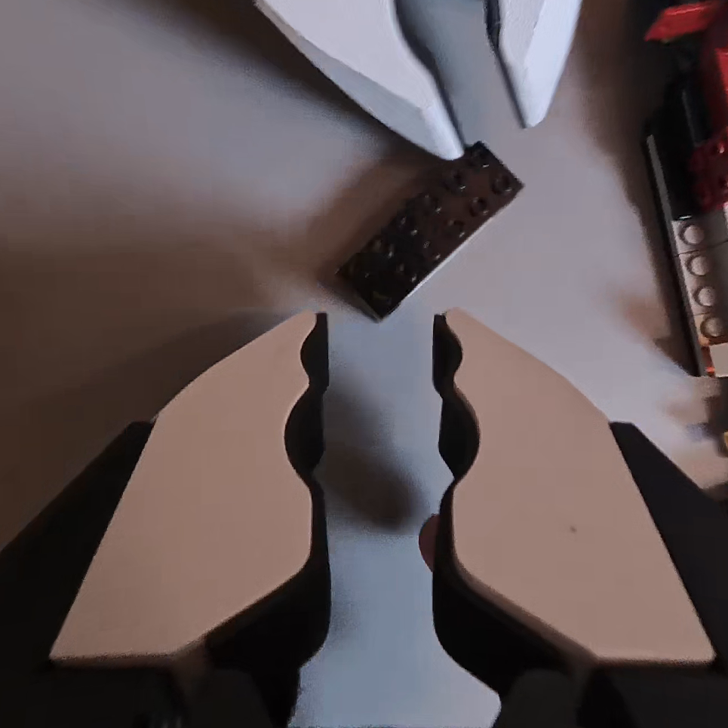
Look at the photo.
Query: camera to point 270,634 distance pls
Result: 7.0 cm.
Query: What's the depth to point 452,238?
Result: 14.8 cm.
Query: How far back from the lens is point 182,359?
Result: 15.7 cm.
